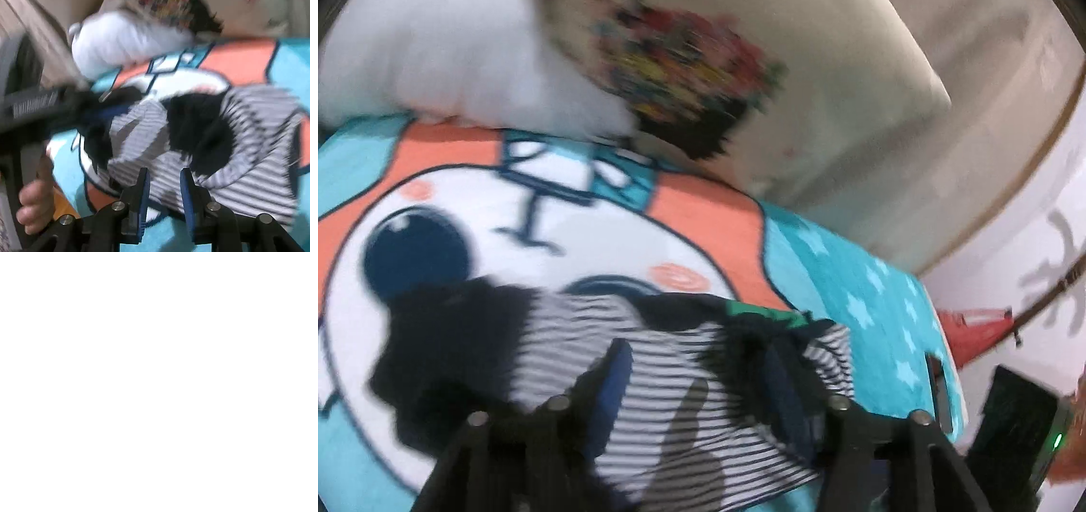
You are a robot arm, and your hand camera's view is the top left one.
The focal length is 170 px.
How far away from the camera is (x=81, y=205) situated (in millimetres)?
223

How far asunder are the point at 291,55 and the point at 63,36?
644mm

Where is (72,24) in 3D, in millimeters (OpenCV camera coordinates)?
(-255, -306, 417)

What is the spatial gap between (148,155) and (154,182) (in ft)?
0.112

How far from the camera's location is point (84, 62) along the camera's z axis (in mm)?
463

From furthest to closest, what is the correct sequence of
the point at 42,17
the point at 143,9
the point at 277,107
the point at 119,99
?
1. the point at 42,17
2. the point at 143,9
3. the point at 277,107
4. the point at 119,99

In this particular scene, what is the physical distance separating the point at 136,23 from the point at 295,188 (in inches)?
16.34

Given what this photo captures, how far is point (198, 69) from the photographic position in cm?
27.0

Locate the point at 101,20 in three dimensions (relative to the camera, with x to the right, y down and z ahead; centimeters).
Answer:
(-13.5, -25.9, 35.4)

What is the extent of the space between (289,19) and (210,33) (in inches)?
5.95

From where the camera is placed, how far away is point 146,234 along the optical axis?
0.145m

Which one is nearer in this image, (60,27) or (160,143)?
(160,143)

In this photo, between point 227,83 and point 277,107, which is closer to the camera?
point 277,107

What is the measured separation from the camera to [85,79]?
562 mm

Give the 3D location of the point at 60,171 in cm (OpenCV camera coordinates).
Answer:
(-20.3, 9.6, 32.1)

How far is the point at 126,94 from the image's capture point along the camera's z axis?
0.120 m

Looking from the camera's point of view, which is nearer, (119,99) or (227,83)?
(119,99)

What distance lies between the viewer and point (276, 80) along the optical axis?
170 mm

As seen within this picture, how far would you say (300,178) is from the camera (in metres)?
0.099

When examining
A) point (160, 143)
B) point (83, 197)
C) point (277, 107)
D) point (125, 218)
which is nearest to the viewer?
point (125, 218)

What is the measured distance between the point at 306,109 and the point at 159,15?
0.919 feet

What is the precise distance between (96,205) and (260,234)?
0.674ft

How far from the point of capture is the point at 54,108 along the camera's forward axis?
8.1 cm
